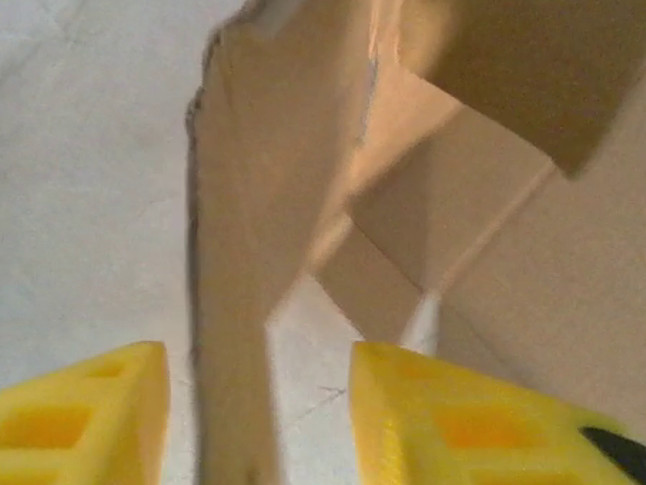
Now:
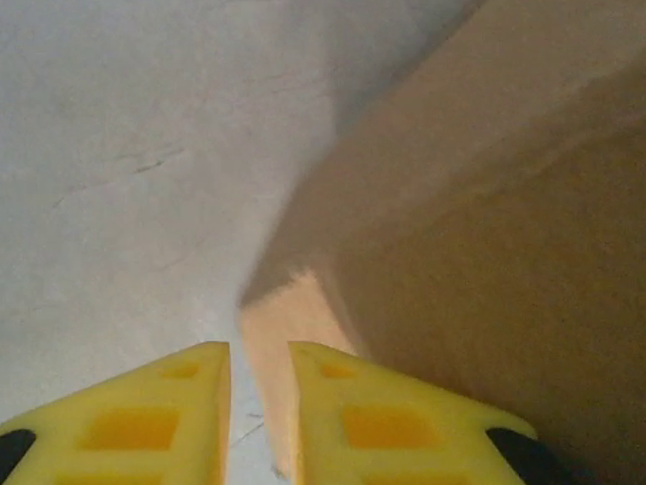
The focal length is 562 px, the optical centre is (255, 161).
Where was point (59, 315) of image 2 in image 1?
[148, 299]
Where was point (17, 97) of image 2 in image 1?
[108, 137]
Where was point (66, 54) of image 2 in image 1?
[142, 99]
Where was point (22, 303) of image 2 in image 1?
[120, 290]
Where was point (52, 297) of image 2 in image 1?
[142, 285]
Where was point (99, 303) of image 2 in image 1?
[179, 289]
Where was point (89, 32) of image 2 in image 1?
[158, 78]
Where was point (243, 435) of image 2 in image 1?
[315, 405]
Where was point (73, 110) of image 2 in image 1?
[150, 141]
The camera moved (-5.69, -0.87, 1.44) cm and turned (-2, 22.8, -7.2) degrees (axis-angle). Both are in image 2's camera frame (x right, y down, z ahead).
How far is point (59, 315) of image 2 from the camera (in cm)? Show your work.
In image 1: (148, 299)
Lens distortion: small
Without the rotation = (148, 299) rotated by (2, -22.8, 7.2) degrees = (-135, 269)
Shift in x = -135 - 59 = -194 px
Pixels from centre = -135 - 255 = -390 px
Depth = (focal length * move right - pixels from centre * move ahead) / shift = (562 * (-5.69) - (-390) * 1.44) / (-194) = (-3197.78 - (-561.6)) / (-194) = -2636.18 / (-194) = 13.6 cm
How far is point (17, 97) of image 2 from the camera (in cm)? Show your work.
In image 1: (108, 137)
Lens distortion: small
Without the rotation = (108, 137) rotated by (2, -22.8, 7.2) degrees = (-169, 71)
Shift in x = -169 - 17 = -186 px
Pixels from centre = -169 - 255 = -424 px
Depth = (focal length * move right - pixels from centre * move ahead) / shift = (562 * (-5.69) - (-424) * 1.44) / (-186) = (-3197.78 - (-610.56)) / (-186) = -2587.22 / (-186) = 13.9 cm
